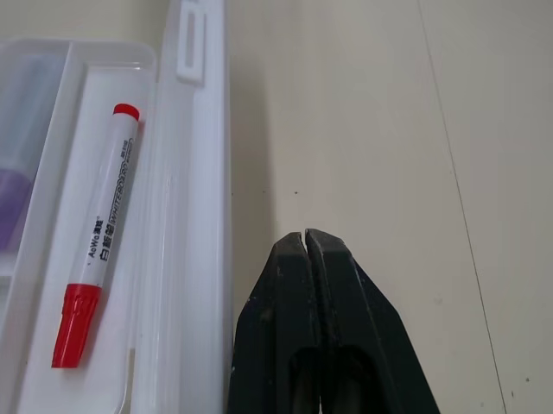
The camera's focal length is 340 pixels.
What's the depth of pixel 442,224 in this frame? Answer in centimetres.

Close to 20.1 cm.

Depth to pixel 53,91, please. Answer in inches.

Approximately 7.6 in.

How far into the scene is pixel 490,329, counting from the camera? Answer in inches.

I'd say 7.1 in.

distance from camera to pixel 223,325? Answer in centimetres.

7.3 cm, roughly.

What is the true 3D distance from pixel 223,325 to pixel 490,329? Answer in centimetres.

Roughly 17.2 cm.

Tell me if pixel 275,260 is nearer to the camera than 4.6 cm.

nope

